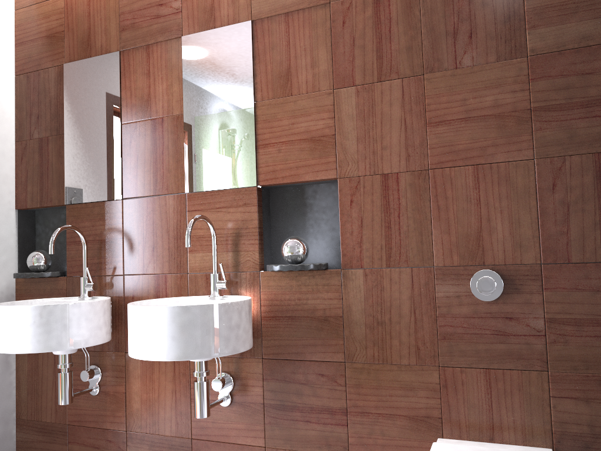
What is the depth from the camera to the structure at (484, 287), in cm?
160.3
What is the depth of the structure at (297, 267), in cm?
187.2
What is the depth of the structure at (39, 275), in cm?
234.6
